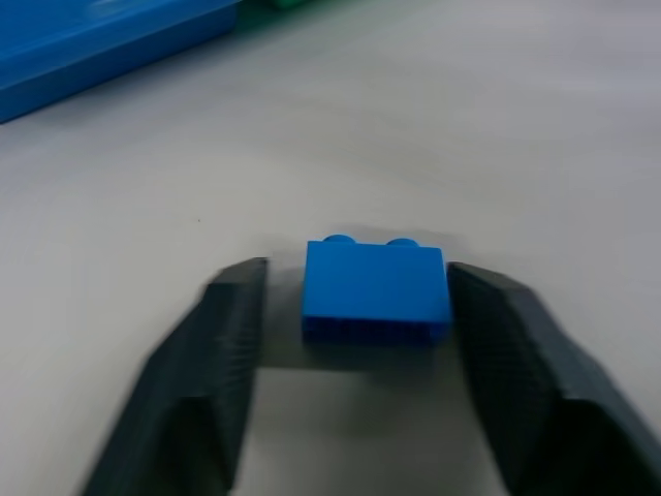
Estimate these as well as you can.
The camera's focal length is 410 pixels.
Q: How far from point (40, 124) is the small blue studded plastic brick at (377, 290)? Report lengths in millimeters.
A: The straight-line distance between the small blue studded plastic brick at (377, 290) and point (40, 124) is 130 millimeters.
Q: distance from camera to the small blue studded plastic brick at (377, 290)? Report lengths in millimeters.
A: The small blue studded plastic brick at (377, 290) has a depth from the camera of 88 millimeters.
Q: What's the camera depth reading for point (508, 284)? Report lengths in millimeters.
A: In this image, the depth of point (508, 284) is roughly 79 millimeters.
Q: Please report the distance between the lens and point (388, 254). Report lengths in millimeters.
A: From the lens, point (388, 254) is about 93 millimeters away.
Q: Need depth of point (40, 124) from the camera. Report lengths in millimeters.
A: The picture puts point (40, 124) at a depth of 137 millimeters.
Q: which of point (533, 343) and point (412, 272) does the camera see from farther away
A: Of point (533, 343) and point (412, 272), the camera is farther from point (412, 272).
Q: Kindly provide the distance between point (339, 445) and point (508, 284). Report lengths in millimeters.
A: The 3D distance between point (339, 445) and point (508, 284) comes to 46 millimeters.
